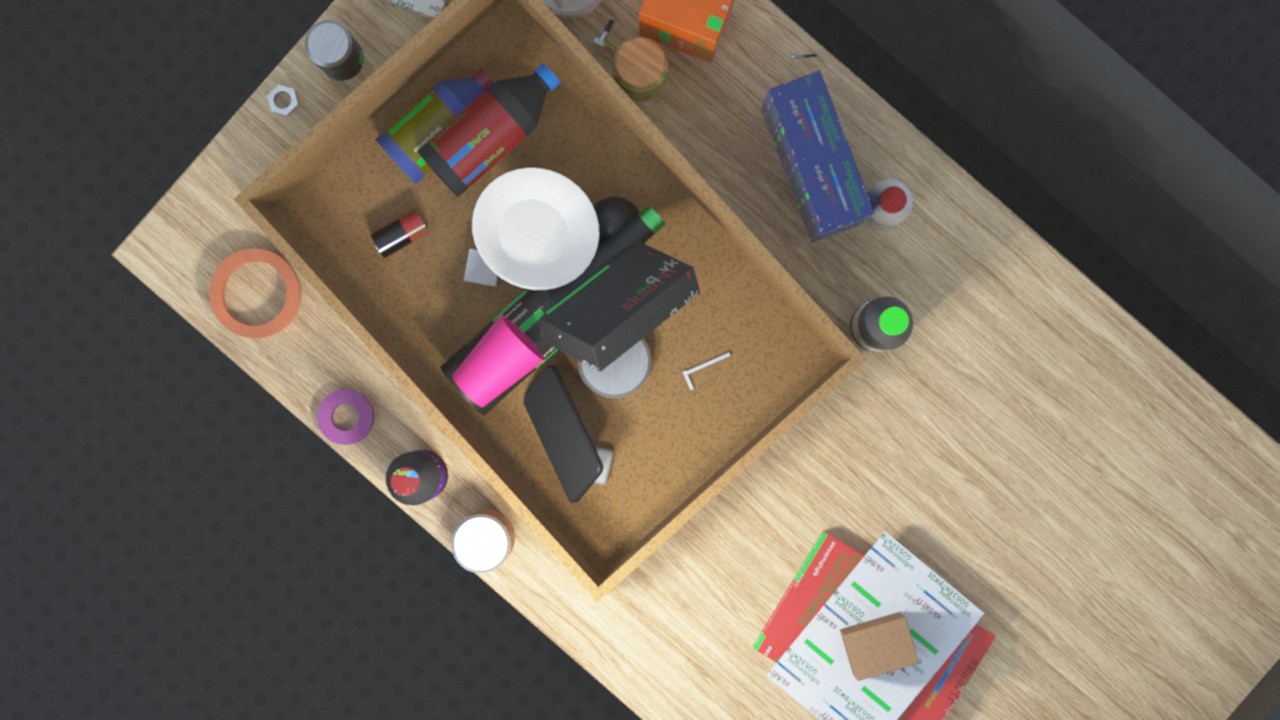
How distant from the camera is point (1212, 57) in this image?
3.699 meters

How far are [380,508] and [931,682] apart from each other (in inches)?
39.98

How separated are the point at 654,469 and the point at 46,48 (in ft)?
4.096

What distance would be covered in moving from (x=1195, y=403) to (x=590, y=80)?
2.624 feet

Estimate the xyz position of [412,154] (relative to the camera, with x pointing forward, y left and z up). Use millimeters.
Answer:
(2947, 260, 235)

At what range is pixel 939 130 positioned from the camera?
3.697 metres

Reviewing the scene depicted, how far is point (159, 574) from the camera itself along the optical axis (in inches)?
145.22

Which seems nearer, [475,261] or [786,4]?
[475,261]

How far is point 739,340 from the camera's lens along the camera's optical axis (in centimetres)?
301.2

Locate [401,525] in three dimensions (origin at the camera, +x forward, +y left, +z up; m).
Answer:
(3.690, 0.341, -0.237)

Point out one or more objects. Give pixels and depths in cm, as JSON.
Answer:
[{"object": "nut", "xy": [273, 100], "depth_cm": 300.2}]

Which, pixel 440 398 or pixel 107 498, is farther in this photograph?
pixel 107 498

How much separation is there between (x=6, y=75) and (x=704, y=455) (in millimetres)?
1308

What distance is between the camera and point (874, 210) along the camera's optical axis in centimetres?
291.2

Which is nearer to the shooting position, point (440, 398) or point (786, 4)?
point (440, 398)

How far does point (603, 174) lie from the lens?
9.890ft

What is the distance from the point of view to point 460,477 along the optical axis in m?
3.013

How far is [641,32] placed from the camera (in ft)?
9.795
